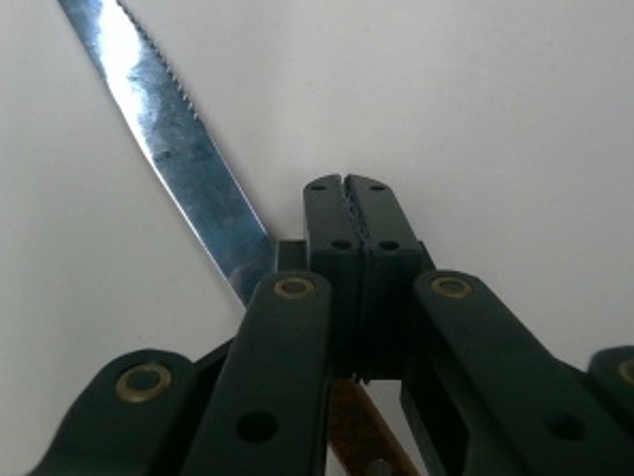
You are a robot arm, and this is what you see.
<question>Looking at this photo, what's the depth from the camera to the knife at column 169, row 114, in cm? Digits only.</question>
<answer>10.9</answer>
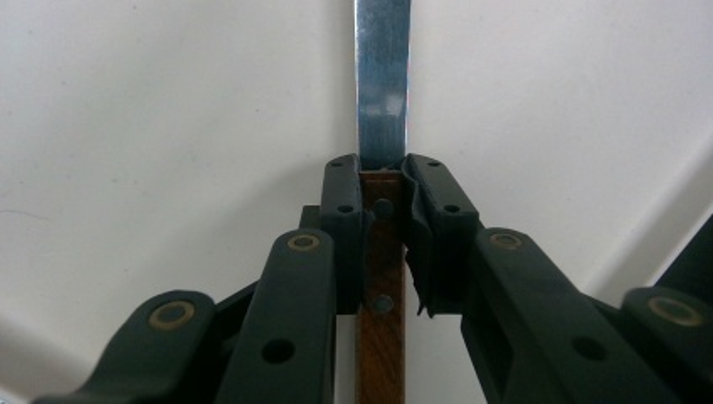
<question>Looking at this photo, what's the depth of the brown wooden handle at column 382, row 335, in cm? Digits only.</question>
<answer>10.2</answer>
